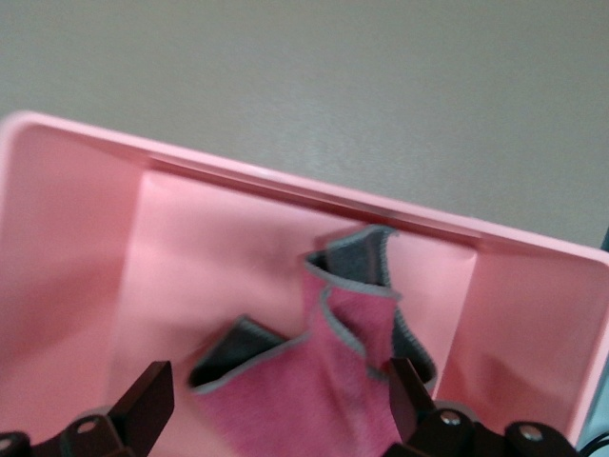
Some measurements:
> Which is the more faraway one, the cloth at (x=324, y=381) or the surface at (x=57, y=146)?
the cloth at (x=324, y=381)
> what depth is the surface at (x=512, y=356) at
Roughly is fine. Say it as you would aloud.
eighteen centimetres
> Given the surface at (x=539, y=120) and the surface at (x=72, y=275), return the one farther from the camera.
the surface at (x=539, y=120)
